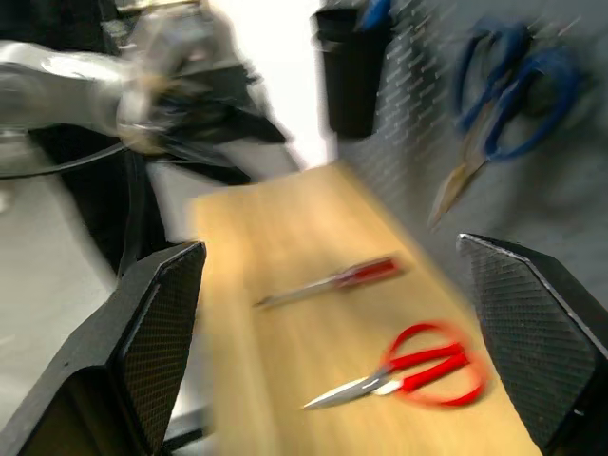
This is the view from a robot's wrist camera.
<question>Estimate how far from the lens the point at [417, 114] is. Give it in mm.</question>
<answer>About 393 mm from the camera.</answer>
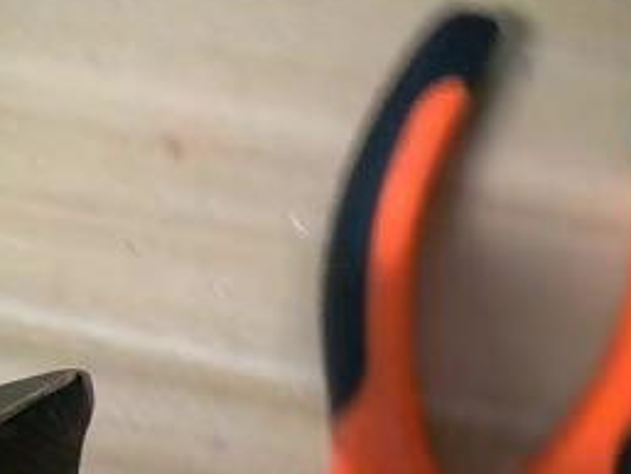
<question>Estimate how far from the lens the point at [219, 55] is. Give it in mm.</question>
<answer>About 170 mm from the camera.</answer>
